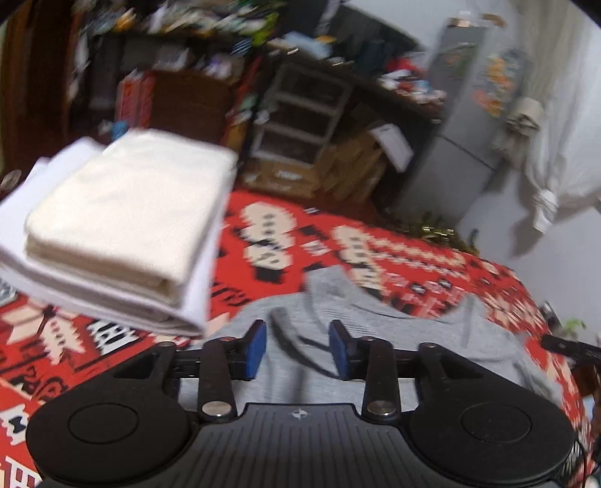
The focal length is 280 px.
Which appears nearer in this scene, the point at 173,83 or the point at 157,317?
the point at 157,317

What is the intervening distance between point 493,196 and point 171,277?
75.83 inches

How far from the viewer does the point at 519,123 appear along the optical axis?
1.017 meters

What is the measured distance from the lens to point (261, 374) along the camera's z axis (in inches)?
7.84

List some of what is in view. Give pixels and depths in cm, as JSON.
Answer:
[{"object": "grey knitted garment", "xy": [389, 324], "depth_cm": 27.8}]

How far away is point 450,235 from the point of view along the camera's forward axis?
153.3 centimetres

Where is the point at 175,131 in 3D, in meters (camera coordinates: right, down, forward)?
(-0.731, -0.756, 1.387)

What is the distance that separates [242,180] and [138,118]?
866 mm

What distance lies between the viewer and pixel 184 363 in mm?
85

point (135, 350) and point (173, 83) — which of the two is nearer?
point (135, 350)

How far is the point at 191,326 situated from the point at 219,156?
198 mm

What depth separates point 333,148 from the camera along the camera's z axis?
63.98 inches

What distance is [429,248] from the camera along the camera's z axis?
1.557ft

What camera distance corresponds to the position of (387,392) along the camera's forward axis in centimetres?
6.6

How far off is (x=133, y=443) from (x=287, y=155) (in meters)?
1.865

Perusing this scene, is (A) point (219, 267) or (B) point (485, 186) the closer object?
(A) point (219, 267)

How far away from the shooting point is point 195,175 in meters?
0.250

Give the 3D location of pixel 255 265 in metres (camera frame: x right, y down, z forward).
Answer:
(-0.047, 0.004, 0.293)
